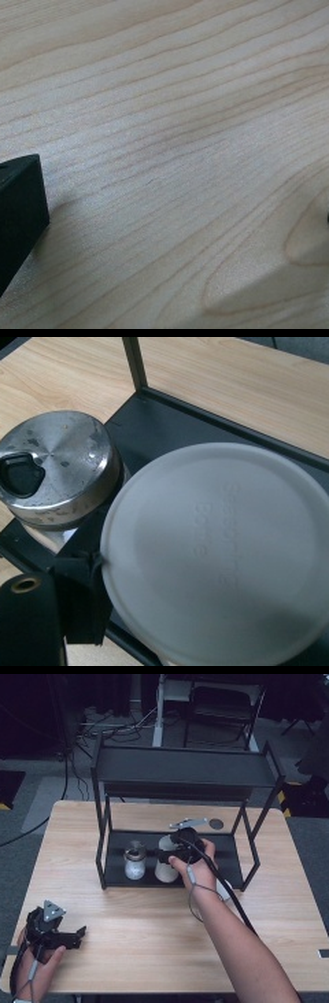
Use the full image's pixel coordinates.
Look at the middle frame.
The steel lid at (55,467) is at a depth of 12.3 cm.
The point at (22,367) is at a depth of 36.3 cm.
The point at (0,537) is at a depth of 23.3 cm.
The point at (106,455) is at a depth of 12.4 cm.
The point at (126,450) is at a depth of 26.8 cm.
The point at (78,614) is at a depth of 7.0 cm.
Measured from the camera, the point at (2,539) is 23.2 cm away.
